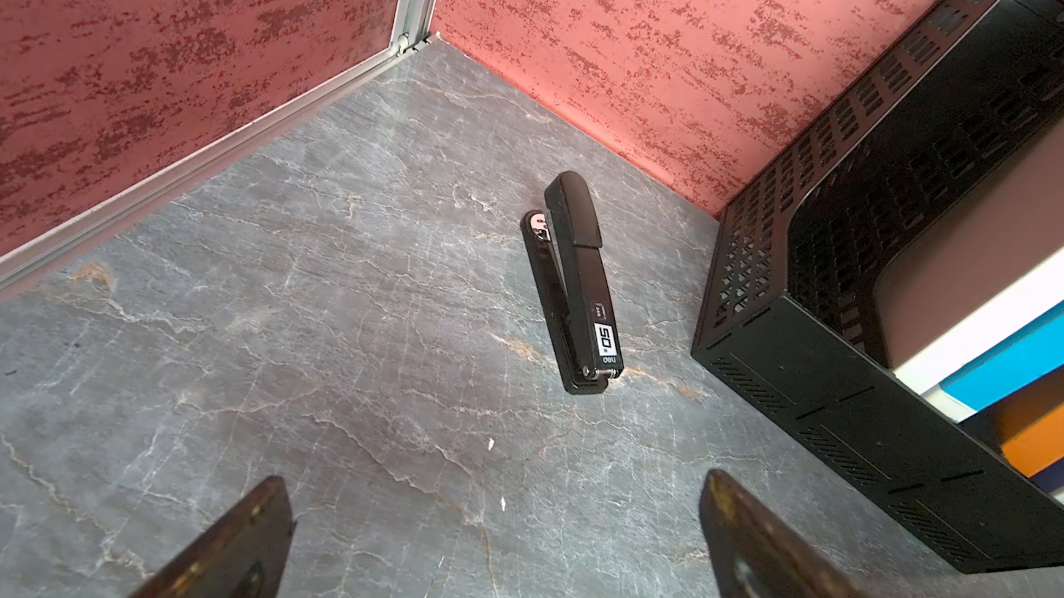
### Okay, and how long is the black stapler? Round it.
0.15 meters

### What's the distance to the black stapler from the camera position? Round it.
0.30 meters

